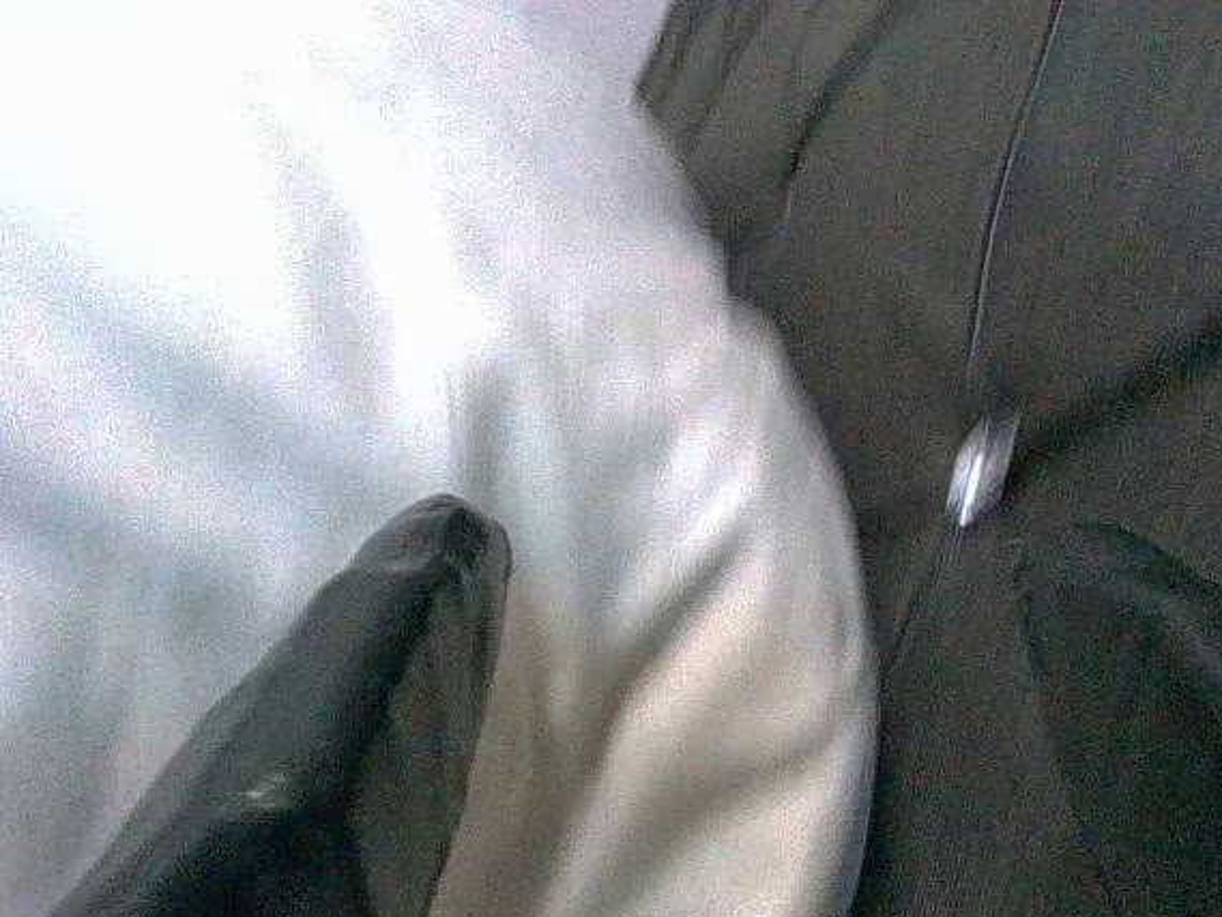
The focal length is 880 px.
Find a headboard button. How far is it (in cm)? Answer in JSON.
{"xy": [978, 467], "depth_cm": 20.1}
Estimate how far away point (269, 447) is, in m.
0.114
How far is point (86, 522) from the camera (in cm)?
9.6
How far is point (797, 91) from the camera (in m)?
0.382
